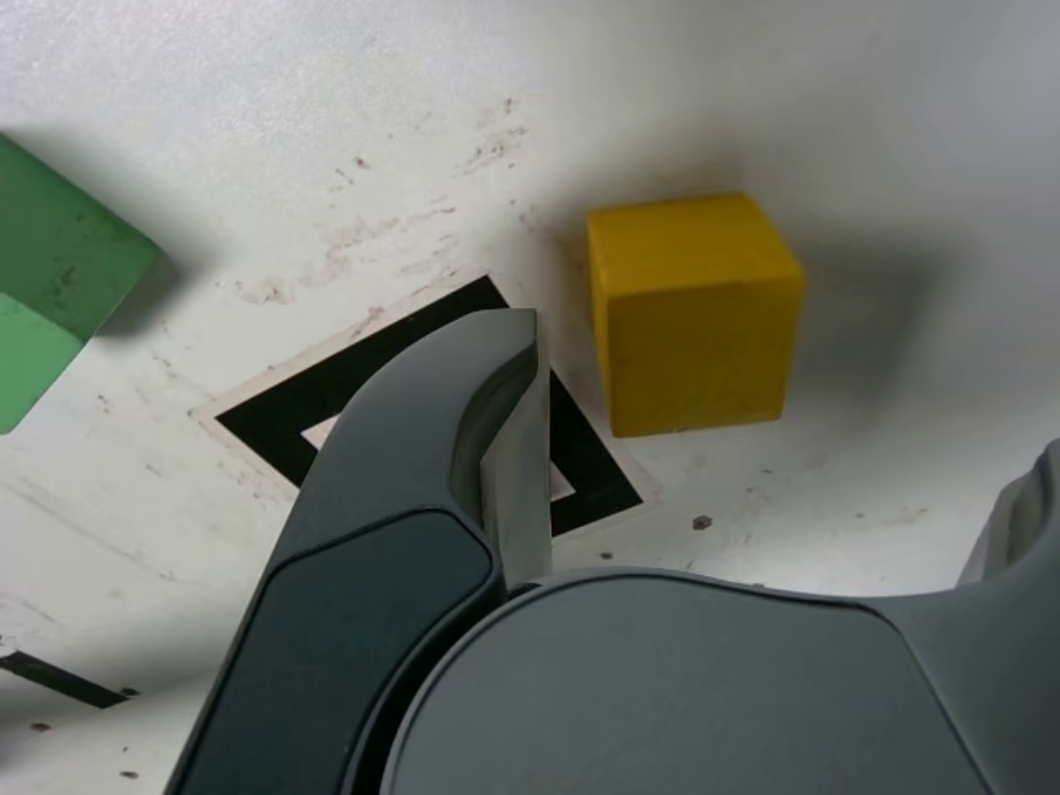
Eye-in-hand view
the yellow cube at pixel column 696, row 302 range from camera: 12.9 centimeters
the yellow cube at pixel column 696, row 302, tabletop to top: 3.9 centimeters
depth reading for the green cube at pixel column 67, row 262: 13.5 centimeters
